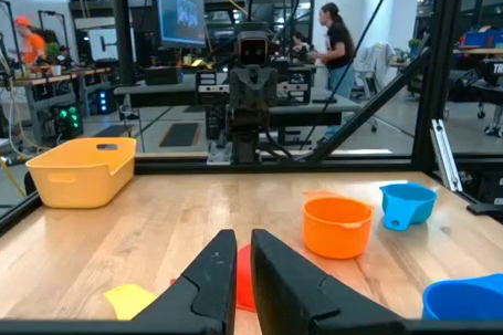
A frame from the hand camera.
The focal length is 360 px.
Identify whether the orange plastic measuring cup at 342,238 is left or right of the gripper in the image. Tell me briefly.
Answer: Right.
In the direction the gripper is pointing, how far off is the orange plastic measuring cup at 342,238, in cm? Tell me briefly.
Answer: Close to 27.7 centimeters.
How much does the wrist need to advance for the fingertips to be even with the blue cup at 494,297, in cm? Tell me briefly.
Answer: Around 15.0 centimeters forward.
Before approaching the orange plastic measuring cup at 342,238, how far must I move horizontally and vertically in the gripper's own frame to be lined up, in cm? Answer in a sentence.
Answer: It's 13.8 centimeters right and 14.3 centimeters down.
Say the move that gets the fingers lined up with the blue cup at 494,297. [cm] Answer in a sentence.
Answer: Shift 22.3 centimeters right and 13.2 centimeters down.
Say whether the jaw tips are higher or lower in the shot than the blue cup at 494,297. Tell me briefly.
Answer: In the shot, the jaw tips appear higher than the blue cup at 494,297.
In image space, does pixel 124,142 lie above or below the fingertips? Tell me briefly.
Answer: In the picture, pixel 124,142 is above the fingertips.
